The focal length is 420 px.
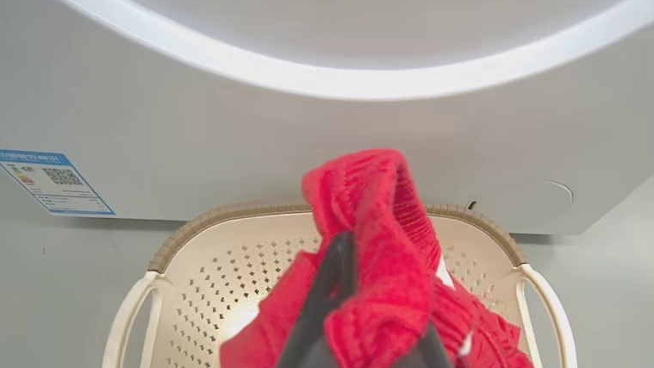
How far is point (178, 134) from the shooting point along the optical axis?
0.304 metres

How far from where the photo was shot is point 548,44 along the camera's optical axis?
228 mm

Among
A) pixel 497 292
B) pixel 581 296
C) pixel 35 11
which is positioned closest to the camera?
pixel 35 11

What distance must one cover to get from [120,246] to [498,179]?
360mm

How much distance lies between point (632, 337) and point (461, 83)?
0.347 m

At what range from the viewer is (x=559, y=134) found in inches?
11.62

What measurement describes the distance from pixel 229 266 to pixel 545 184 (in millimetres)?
282

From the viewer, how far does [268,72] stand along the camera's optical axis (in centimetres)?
25.5

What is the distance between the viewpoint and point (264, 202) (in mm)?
315

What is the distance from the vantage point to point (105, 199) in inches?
15.63

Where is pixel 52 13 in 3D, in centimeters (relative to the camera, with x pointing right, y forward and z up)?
(-13.6, 21.7, 8.5)

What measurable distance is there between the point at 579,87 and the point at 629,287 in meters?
0.294

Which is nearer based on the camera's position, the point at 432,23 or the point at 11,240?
the point at 432,23

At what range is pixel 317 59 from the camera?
0.841ft

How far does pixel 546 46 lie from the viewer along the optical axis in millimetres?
230

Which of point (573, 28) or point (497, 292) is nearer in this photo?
point (573, 28)

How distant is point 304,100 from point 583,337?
0.360 m

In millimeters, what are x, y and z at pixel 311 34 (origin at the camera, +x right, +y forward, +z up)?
(-9, 243, 87)

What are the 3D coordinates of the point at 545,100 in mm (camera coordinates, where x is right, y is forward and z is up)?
(144, 263, 55)

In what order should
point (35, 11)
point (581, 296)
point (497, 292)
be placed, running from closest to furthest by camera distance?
point (35, 11) < point (497, 292) < point (581, 296)

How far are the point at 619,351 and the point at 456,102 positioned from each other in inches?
12.76

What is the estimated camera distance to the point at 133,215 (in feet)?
1.394

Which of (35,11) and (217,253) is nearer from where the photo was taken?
(35,11)
